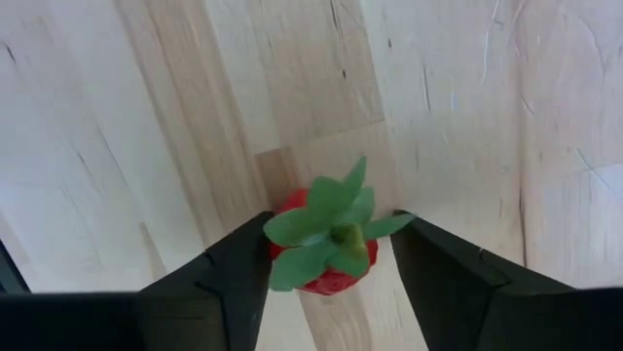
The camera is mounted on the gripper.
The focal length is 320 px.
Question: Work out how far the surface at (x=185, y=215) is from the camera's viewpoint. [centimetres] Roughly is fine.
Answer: About 11 cm

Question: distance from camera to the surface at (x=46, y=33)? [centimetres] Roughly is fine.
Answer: About 10 cm

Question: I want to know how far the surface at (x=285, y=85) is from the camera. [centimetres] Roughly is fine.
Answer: About 10 cm

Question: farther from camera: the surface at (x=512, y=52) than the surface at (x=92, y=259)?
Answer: No

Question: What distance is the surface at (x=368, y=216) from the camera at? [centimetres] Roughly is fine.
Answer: About 9 cm

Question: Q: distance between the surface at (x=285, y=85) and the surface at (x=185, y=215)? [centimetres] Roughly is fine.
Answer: About 6 cm

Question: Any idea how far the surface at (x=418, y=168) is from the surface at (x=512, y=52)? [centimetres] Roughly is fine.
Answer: About 4 cm

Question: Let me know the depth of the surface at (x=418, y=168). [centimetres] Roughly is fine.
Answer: About 10 cm

